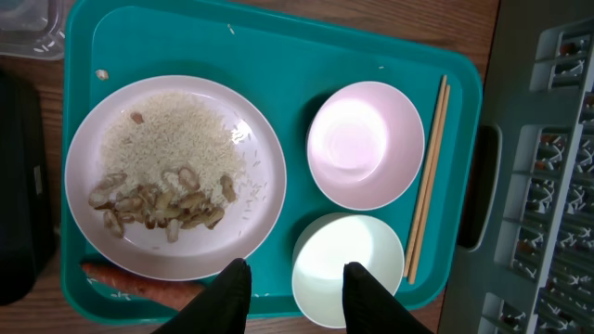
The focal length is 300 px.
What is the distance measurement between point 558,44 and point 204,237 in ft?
1.29

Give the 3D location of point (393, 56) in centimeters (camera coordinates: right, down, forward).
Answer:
(10.4, -12.1, 32.3)

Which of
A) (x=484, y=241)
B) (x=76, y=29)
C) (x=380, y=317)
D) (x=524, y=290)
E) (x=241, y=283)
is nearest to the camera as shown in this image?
(x=380, y=317)

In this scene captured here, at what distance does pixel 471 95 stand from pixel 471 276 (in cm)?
21.7

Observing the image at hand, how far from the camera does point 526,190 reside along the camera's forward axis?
1.012 ft

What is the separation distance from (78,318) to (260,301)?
173 millimetres

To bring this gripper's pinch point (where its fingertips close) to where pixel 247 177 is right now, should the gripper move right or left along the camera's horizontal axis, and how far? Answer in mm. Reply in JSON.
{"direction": "left", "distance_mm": 49}

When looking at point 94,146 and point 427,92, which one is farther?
point 427,92

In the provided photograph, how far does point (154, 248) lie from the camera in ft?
0.94

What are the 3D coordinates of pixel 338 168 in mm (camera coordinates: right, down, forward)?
(43, 0, 321)

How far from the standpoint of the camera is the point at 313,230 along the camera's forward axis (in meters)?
0.30

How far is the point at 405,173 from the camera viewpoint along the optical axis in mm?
305

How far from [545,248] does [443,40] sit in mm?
239

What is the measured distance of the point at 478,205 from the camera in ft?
1.18

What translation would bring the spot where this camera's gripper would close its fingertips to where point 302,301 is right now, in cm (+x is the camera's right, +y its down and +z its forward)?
(0.6, 9.7, 20.1)

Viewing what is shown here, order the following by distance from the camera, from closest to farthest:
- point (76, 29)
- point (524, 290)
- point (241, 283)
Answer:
point (241, 283)
point (76, 29)
point (524, 290)

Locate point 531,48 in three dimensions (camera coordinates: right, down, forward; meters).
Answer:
(0.245, -0.125, 0.312)

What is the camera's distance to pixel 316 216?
12.98 inches

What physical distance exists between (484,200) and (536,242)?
69 mm

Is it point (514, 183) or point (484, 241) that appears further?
point (484, 241)

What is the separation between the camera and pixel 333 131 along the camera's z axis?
0.31 metres

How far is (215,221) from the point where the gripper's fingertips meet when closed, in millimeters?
213

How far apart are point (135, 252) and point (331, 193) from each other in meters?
0.19

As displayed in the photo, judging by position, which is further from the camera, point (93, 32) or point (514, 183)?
point (514, 183)

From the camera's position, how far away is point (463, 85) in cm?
34.7

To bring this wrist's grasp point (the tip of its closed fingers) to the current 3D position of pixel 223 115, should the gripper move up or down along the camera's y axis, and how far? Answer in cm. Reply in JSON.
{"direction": "up", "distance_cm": 8.3}

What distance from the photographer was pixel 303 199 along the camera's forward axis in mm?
323
